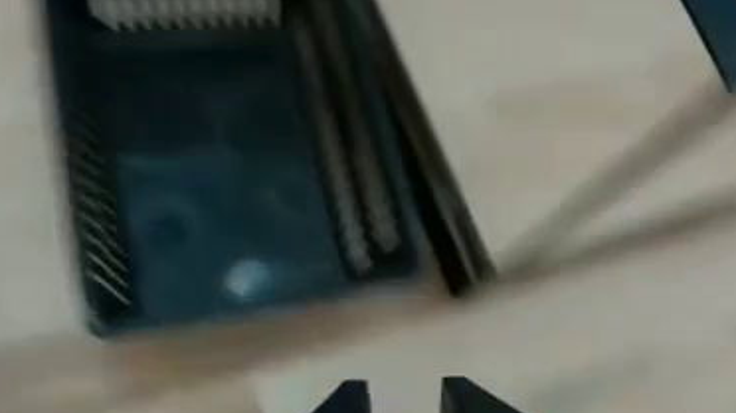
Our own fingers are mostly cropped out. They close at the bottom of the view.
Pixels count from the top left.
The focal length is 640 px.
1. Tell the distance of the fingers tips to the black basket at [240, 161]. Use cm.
18.9 centimeters
